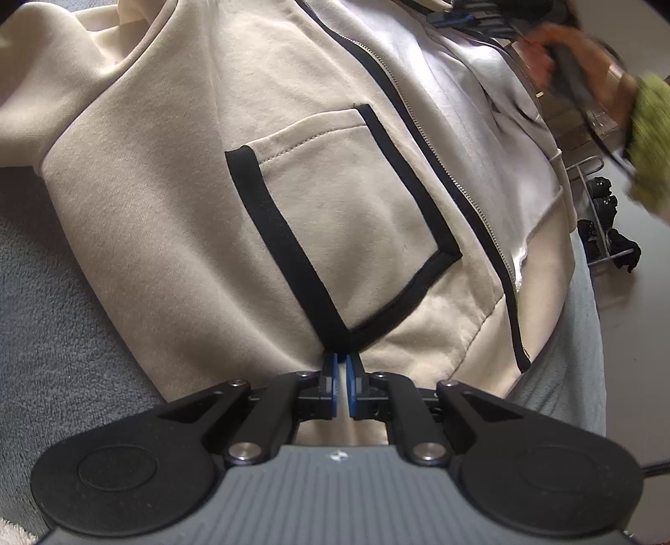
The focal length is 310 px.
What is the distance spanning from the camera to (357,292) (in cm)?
17.4

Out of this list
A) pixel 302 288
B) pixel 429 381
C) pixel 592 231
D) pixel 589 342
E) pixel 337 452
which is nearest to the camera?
pixel 337 452

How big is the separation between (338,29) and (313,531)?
33.3 cm

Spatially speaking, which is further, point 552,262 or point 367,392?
point 552,262

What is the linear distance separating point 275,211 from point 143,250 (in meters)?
0.07

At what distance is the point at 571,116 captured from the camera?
1.02 meters

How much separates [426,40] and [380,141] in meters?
0.22

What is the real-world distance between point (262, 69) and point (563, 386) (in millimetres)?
477

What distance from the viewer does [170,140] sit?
0.366ft

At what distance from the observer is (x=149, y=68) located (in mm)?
96

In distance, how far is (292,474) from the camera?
0.05 m

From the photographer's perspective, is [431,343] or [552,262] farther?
[552,262]

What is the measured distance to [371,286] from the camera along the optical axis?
0.588ft

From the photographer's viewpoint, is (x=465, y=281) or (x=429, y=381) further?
(x=465, y=281)

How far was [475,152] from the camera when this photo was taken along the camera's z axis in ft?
0.88

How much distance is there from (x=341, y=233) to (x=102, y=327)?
0.13 m

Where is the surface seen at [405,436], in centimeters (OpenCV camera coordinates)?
(1.5, 3.4, 6.5)

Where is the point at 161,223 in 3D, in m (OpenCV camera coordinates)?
(-0.072, -0.026, 0.111)

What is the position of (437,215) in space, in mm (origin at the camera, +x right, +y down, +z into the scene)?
(74, -54, 222)

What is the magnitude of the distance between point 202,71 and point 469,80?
0.31 meters

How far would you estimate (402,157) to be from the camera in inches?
8.54

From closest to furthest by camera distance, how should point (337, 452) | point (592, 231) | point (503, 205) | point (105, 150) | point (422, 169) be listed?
point (337, 452)
point (105, 150)
point (422, 169)
point (503, 205)
point (592, 231)

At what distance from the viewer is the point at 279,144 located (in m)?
0.16
